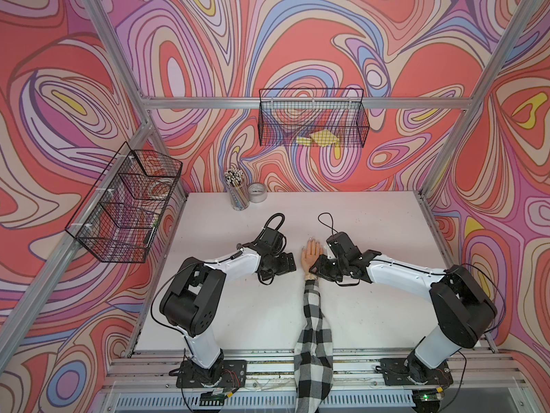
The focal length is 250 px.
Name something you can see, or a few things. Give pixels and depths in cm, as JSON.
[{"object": "cup of pencils", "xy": [238, 192], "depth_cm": 108.5}]
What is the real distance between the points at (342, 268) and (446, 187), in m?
0.729
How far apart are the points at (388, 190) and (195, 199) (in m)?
0.973
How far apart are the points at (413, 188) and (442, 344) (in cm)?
88.1
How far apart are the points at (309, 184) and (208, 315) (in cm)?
86.2
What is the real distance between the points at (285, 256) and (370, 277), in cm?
31.5
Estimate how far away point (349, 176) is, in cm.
121.0
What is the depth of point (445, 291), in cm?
47.1
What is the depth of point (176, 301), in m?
0.489
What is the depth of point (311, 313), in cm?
81.0
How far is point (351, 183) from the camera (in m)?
1.223
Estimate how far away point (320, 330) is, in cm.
80.3
